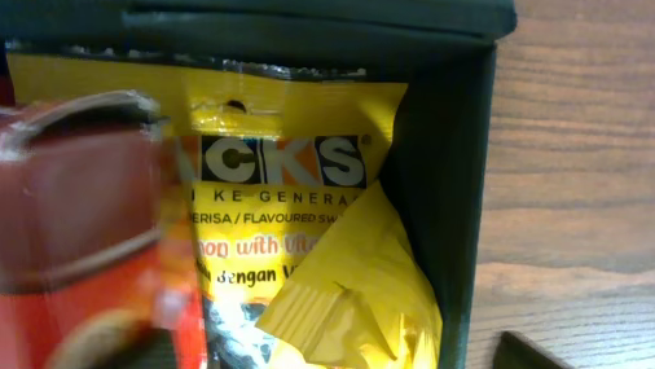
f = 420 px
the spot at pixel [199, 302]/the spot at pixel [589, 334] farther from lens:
spot at pixel [589, 334]
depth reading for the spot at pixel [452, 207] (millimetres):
106
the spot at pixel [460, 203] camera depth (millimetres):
102
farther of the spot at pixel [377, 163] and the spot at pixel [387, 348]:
spot at pixel [377, 163]
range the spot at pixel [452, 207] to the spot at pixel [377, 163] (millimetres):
40
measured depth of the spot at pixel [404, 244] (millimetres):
122
